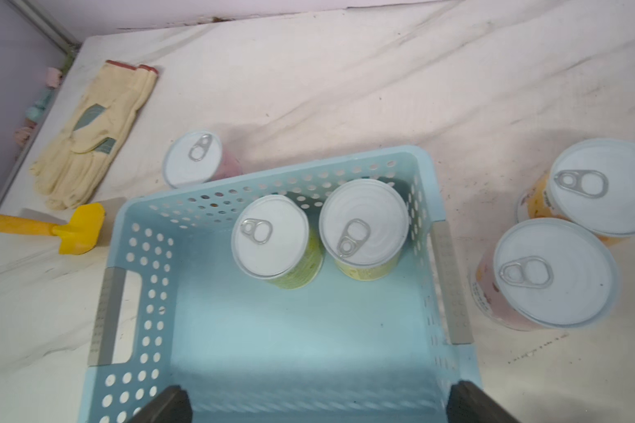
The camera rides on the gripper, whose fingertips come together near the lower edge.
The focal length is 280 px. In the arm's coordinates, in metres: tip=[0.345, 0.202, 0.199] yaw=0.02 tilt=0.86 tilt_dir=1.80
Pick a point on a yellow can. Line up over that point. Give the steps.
Yellow can: at (606, 187)
Where the gripper would land: (362, 372)
Gap right in the image ~ 0.193 m
Gap up in the image ~ 0.125 m
Image right, in the arm's axes = (cos(yaw), sin(yaw)) = (cos(0.02), sin(0.02)) = (1.000, 0.020)
Image up, in the arm's axes = (-sin(yaw), cos(yaw)) = (-0.020, 1.000)
Move = gap right * image right + gap up * image up = 0.193 * (1.000, 0.020) + 0.125 * (-0.020, 1.000) = (0.191, 0.129) m
New position = tip + move = (0.345, 0.202) + (0.191, 0.129) = (0.536, 0.331) m
Distance to move = sqrt(0.191**2 + 0.129**2) = 0.230 m
Lined up before moving (within 0.02 m)? 0.230 >= 0.02, so no
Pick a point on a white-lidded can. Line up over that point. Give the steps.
White-lidded can: at (276, 245)
Where the gripper would land: (362, 372)
Gap right in the image ~ -0.067 m
Gap up in the image ~ 0.099 m
Image right, in the arm's axes = (cos(yaw), sin(yaw)) = (cos(0.02), sin(0.02)) = (1.000, 0.020)
Image up, in the arm's axes = (-sin(yaw), cos(yaw)) = (-0.020, 1.000)
Move = gap right * image right + gap up * image up = -0.067 * (1.000, 0.020) + 0.099 * (-0.020, 1.000) = (-0.069, 0.098) m
New position = tip + move = (0.345, 0.202) + (-0.069, 0.098) = (0.276, 0.300) m
Distance to move = sqrt((-0.069)**2 + 0.098**2) = 0.120 m
Lined up before moving (within 0.02 m)? 0.120 >= 0.02, so no
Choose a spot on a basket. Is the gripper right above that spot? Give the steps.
Basket: at (317, 373)
Where the gripper would land: (362, 372)
Gap right in the image ~ -0.043 m
Gap up in the image ~ -0.002 m
Image right, in the arm's axes = (cos(yaw), sin(yaw)) = (cos(0.02), sin(0.02)) = (1.000, 0.020)
Image up, in the arm's axes = (-sin(yaw), cos(yaw)) = (-0.020, 1.000)
Move = gap right * image right + gap up * image up = -0.043 * (1.000, 0.020) + (-0.002) * (-0.020, 1.000) = (-0.043, -0.003) m
New position = tip + move = (0.345, 0.202) + (-0.043, -0.003) = (0.302, 0.199) m
Distance to move = sqrt((-0.043)**2 + (-0.003)**2) = 0.043 m
Lined up (within 0.02 m)? 0.043 >= 0.02, so no
